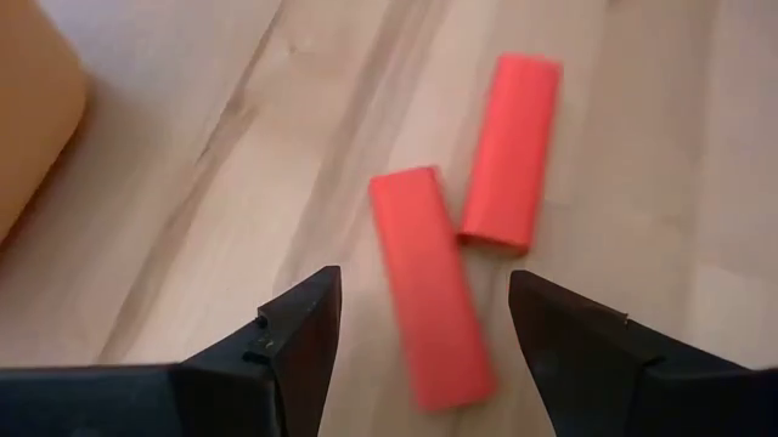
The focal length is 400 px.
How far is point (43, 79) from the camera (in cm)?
13.5
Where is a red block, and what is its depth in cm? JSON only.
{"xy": [452, 375], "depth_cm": 11.8}
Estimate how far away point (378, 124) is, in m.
0.162
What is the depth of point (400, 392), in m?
0.128
